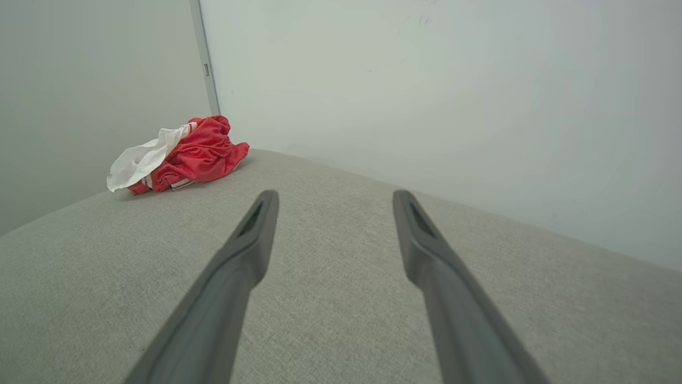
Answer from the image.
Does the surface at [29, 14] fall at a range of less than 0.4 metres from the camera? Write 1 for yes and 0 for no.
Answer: 0
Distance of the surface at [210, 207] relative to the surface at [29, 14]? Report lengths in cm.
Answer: around 66.6 centimetres
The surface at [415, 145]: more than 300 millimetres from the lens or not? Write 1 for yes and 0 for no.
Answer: 1
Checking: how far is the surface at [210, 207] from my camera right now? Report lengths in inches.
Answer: around 15.7 inches
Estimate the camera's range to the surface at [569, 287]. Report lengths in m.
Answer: around 0.272 metres
